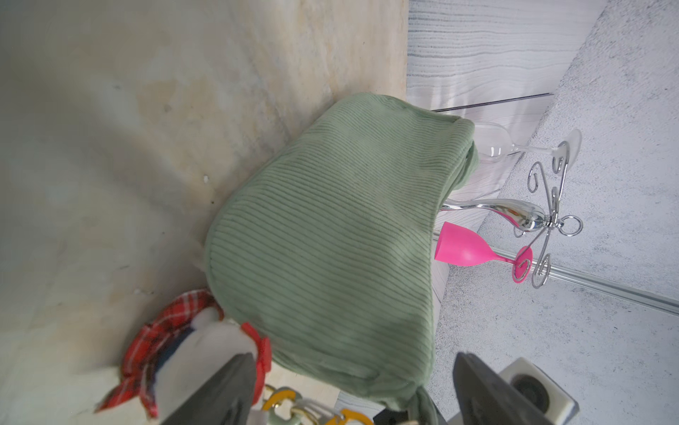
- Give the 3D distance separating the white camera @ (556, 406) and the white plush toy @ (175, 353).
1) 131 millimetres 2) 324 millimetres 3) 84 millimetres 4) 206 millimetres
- 4
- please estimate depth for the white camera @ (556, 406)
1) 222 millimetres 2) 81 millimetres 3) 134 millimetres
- 3
